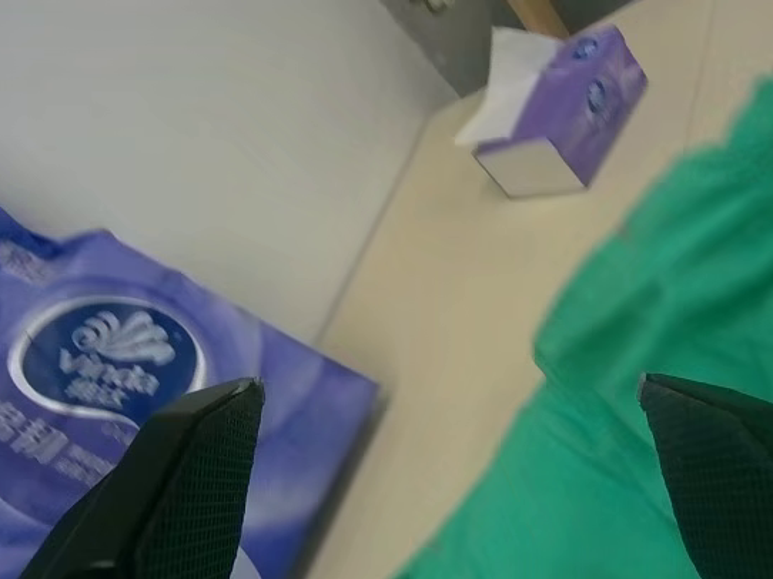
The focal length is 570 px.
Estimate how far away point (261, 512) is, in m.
0.411
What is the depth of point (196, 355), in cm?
43.3
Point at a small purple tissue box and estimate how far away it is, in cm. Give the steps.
Location: (582, 100)
Endpoints: (534, 88), (608, 150)
Span in the image = sqrt((608 - 534)**2 + (150 - 88)**2) = 97 px
Actual span ~ 8.1 cm
Depth = focal length * actual span / span in the image = 570 * 8.1 / 97 = 47.6 cm
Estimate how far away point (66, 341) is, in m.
0.411
